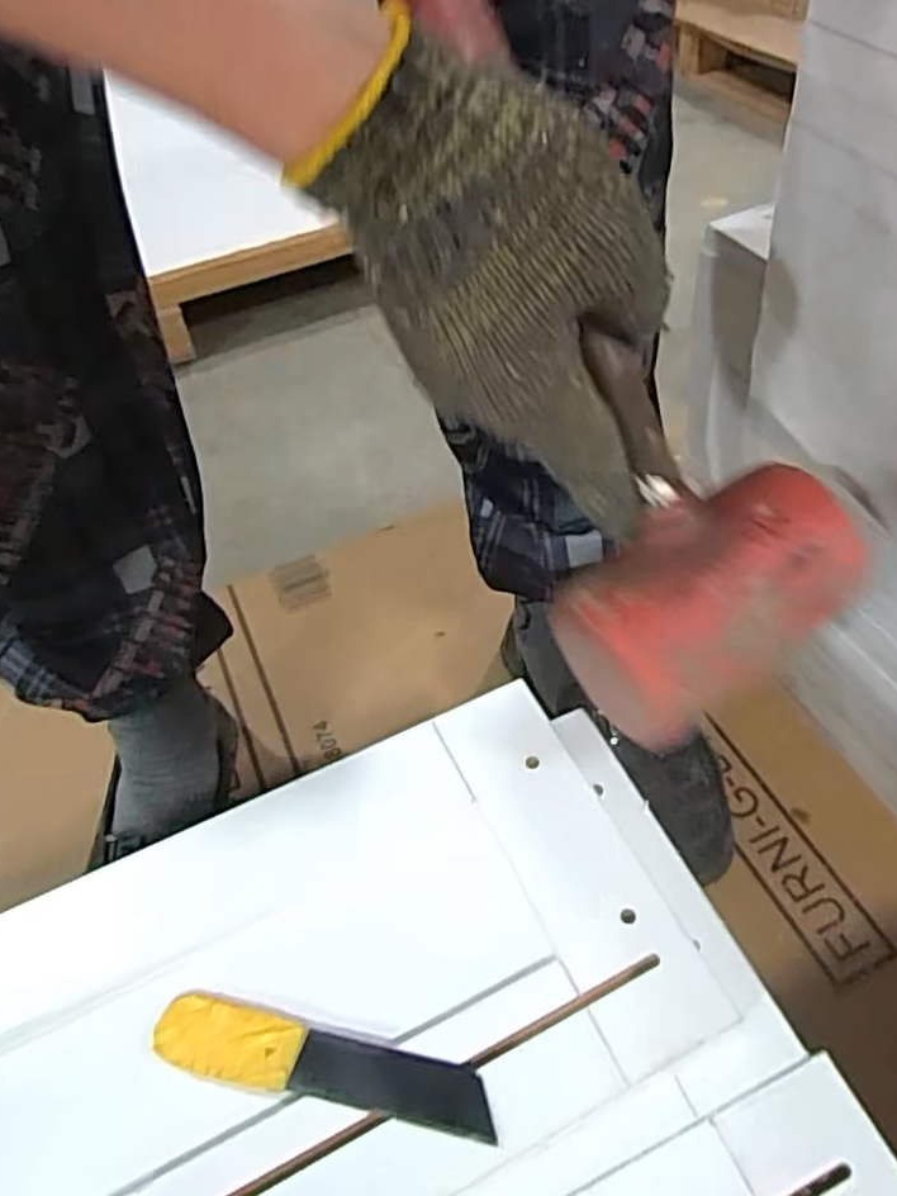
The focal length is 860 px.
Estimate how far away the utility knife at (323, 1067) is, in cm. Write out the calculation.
Edges: (155, 1023), (491, 1108)
True size across the view: about 10.1 cm
Size in pixels = sqrt((491 - 155)^2 + (1108 - 1023)^2) = 347 px
Depth = focal length * true size / size in pixels = 860 * 10.1 / 347 = 25.0 cm
